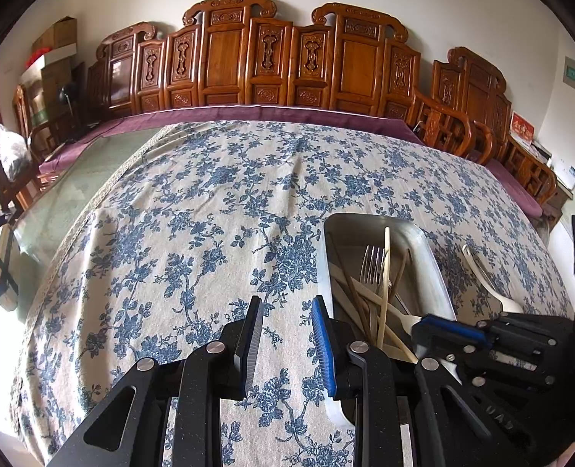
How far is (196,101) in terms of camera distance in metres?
1.090

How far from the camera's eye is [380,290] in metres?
0.224

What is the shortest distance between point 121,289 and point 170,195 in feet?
0.575

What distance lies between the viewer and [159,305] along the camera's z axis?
0.216m

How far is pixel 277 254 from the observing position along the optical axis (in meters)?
0.276

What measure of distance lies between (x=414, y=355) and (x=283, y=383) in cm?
12.1

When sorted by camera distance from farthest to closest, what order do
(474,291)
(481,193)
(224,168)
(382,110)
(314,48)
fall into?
(382,110), (314,48), (481,193), (224,168), (474,291)

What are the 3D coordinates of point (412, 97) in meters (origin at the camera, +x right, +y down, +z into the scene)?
(0.684, -0.759, 1.002)

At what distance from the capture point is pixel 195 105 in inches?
43.54

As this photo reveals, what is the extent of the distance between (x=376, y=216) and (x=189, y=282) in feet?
0.726

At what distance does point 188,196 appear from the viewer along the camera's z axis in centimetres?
34.3

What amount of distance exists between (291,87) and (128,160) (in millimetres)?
935

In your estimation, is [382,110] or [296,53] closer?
[296,53]

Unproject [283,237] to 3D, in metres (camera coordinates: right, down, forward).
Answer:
(-0.005, 0.005, 0.294)

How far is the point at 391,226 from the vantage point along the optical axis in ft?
0.844

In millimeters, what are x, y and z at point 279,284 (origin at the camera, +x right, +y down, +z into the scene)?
(-9, 55, 247)

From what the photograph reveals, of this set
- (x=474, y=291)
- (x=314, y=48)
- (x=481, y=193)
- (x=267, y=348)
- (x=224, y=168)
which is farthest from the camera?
(x=314, y=48)

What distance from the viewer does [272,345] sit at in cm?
19.9

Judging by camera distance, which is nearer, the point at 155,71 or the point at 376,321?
the point at 376,321

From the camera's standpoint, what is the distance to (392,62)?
0.918 meters

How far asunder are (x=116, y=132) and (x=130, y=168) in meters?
0.828

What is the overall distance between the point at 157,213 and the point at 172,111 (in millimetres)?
1049

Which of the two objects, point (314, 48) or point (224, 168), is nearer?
point (224, 168)
